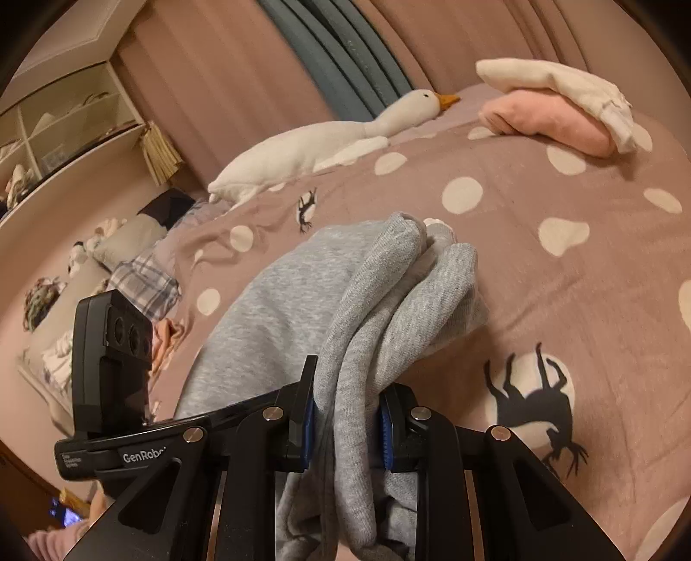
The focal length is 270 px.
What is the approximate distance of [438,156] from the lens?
39.9cm

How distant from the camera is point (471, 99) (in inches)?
25.24

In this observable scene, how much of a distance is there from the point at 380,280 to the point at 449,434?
5.9 centimetres

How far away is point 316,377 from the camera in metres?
0.098

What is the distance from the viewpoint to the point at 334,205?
1.617 ft

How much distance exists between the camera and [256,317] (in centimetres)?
16.7

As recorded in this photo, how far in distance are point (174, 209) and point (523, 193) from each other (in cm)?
159.3

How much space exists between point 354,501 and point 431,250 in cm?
10.3

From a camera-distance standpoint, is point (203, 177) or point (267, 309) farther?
point (203, 177)

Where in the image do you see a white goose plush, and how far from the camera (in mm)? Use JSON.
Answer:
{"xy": [323, 142], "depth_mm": 643}

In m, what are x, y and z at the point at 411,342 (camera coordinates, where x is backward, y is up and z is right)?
(-0.095, -0.017, 0.024)

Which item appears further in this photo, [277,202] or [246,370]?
[277,202]

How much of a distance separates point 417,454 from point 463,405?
0.118 metres

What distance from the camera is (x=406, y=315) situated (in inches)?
3.87

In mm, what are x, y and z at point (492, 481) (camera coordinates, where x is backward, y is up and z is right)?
(-54, -53, 43)

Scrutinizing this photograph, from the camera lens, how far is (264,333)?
16.0 cm

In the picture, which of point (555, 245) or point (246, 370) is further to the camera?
point (555, 245)

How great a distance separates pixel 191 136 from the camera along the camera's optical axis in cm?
119.9
